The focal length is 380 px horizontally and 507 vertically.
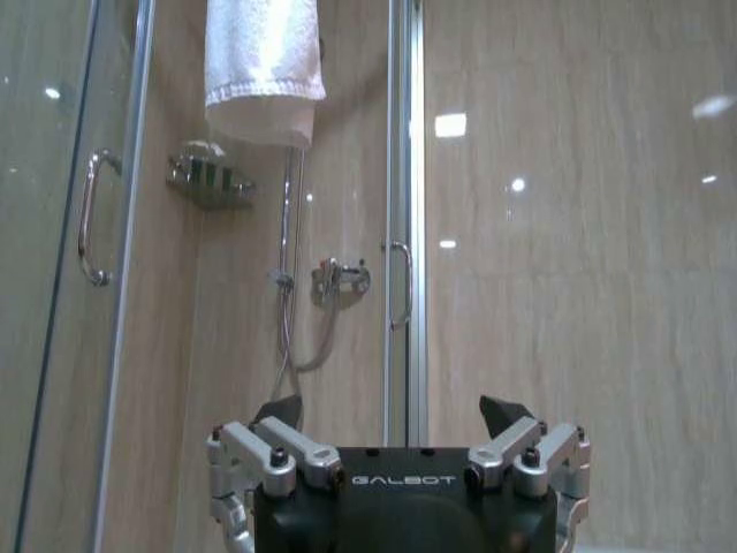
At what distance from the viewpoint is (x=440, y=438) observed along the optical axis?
1.161m

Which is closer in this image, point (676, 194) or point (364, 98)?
point (676, 194)

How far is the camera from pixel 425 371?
45.33 inches

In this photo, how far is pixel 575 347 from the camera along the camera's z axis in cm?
114.2

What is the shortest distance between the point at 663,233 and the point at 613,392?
0.396 metres

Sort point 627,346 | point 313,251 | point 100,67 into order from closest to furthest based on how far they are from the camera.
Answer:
point 100,67 → point 627,346 → point 313,251

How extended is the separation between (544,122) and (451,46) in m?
0.396

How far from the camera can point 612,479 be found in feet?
3.505

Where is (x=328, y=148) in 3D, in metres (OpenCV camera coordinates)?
(-0.174, -0.382, 1.437)

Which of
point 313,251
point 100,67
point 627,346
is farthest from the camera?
point 313,251

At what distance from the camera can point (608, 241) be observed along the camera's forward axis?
3.825 ft

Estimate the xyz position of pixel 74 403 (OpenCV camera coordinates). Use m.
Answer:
(-0.451, 0.138, 0.559)

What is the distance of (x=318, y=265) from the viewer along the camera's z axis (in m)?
1.374

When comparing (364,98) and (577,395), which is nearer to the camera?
(577,395)

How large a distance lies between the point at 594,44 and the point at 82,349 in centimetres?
153.8

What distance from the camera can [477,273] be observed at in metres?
1.238

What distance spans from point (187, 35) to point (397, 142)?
96.6cm

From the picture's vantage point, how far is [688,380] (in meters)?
1.066

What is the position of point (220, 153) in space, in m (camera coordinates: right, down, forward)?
(-0.587, -0.365, 1.429)

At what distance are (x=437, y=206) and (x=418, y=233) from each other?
1.089ft

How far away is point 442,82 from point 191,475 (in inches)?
55.27

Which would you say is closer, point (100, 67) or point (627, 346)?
point (100, 67)

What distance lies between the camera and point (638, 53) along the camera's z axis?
1235 millimetres
